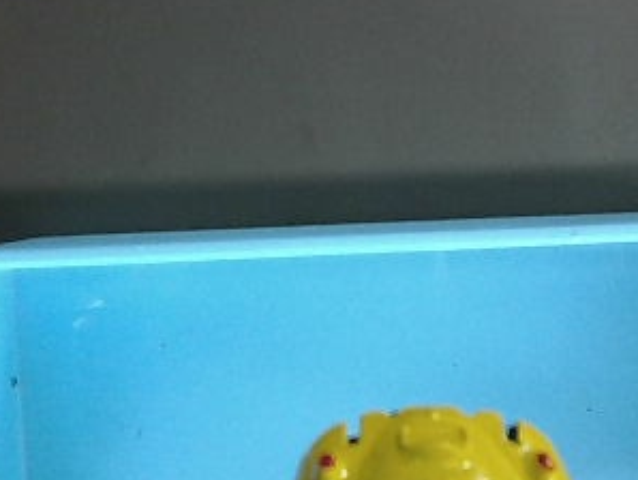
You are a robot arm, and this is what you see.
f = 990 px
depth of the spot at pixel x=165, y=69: 34 centimetres
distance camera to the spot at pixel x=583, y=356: 35 centimetres
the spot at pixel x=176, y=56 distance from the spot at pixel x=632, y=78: 16 centimetres
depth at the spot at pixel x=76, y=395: 35 centimetres
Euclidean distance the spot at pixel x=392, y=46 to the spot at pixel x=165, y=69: 8 centimetres
